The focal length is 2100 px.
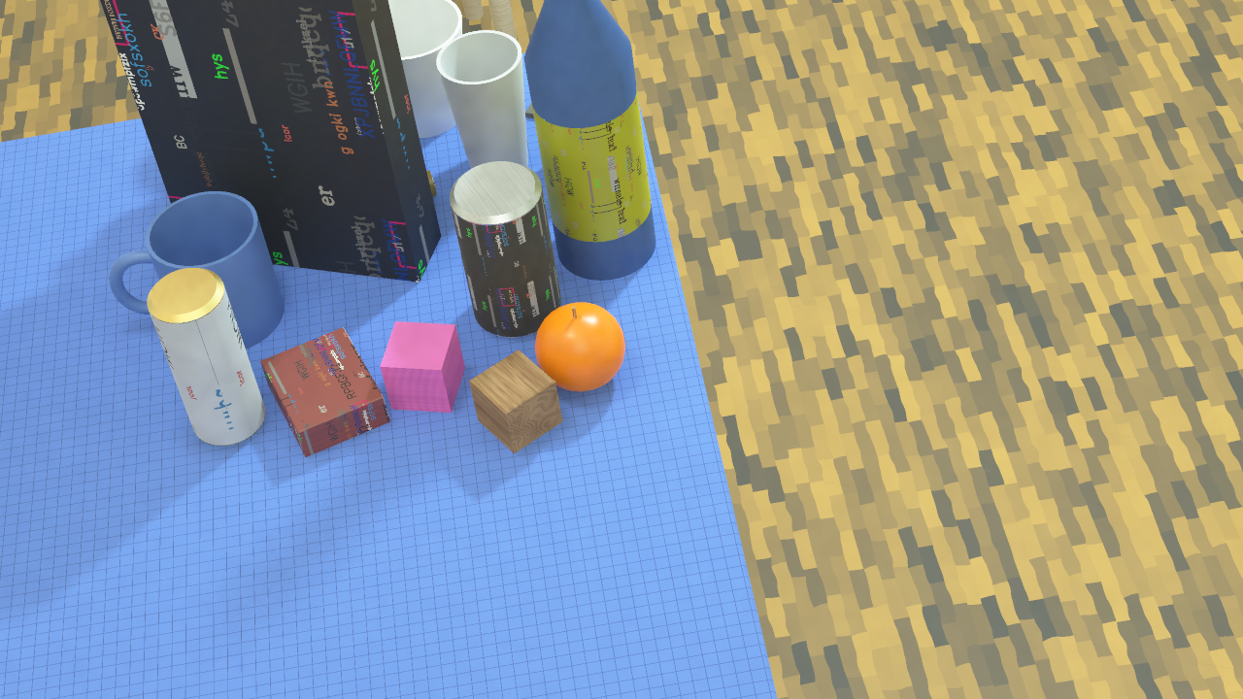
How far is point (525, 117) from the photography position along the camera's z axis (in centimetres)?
172.4

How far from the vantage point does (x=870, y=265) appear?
9.029ft

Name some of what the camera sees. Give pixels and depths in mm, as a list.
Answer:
- can (207,355): 1434 mm
- cup (487,95): 1594 mm

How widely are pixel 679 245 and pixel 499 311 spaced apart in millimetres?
1306

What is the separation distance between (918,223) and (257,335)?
1.407 metres

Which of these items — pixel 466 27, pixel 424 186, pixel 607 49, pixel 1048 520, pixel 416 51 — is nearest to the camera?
pixel 607 49

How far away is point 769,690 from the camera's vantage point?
4.305 ft

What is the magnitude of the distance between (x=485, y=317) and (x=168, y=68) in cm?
28.9

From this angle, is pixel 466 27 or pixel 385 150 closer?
pixel 385 150

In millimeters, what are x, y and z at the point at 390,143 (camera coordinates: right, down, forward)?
(-166, -148, 1509)

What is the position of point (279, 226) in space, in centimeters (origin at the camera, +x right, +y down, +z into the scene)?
(-26.0, -9.3, 159.7)

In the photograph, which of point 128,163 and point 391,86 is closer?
point 391,86

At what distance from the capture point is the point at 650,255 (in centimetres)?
159.2

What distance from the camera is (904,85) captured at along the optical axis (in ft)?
9.832

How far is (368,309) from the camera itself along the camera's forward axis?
5.207 ft

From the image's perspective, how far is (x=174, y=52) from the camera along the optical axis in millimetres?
1491

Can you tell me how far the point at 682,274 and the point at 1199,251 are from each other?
2.196 ft

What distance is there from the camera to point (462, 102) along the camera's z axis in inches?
63.15
